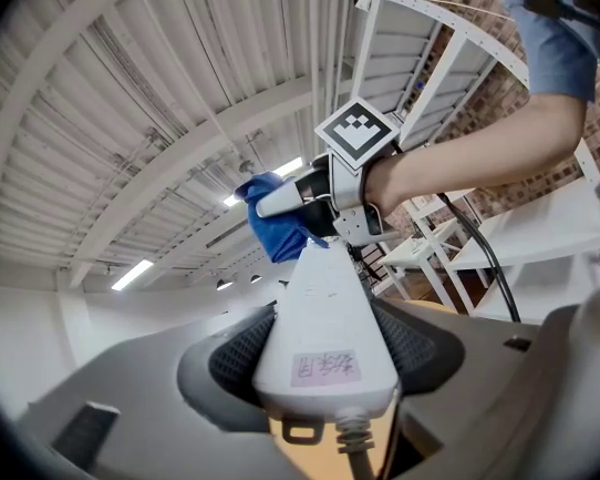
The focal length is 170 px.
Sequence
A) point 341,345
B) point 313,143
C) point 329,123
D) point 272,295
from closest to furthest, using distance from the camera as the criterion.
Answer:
1. point 341,345
2. point 329,123
3. point 313,143
4. point 272,295

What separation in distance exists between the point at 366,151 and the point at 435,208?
0.985 meters

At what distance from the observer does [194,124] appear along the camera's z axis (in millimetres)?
1371

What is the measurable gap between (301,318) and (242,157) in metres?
2.019

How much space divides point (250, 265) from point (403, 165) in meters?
4.907

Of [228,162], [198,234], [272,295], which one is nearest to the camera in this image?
[228,162]

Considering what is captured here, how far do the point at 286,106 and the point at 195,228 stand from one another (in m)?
2.701

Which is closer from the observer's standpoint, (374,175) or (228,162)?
(374,175)

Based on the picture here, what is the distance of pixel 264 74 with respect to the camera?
1228mm

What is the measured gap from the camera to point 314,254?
151mm

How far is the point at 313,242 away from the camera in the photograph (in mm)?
189

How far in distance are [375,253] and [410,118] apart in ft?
9.134

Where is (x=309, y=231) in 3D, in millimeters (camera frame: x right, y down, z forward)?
(12, -11, 215)

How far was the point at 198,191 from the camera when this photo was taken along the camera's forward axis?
224.5cm

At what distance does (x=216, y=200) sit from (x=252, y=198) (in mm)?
2837

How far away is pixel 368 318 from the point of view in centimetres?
7.7

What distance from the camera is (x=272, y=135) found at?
2043 mm

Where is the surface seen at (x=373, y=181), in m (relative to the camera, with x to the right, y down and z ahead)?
(0.076, -0.060, 0.156)

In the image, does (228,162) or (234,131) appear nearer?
(234,131)

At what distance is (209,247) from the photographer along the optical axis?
11.020 ft

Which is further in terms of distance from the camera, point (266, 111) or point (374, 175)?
point (266, 111)

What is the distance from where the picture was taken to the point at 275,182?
21.3cm

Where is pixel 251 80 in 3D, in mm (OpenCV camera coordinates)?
(-532, -1581, 1239)
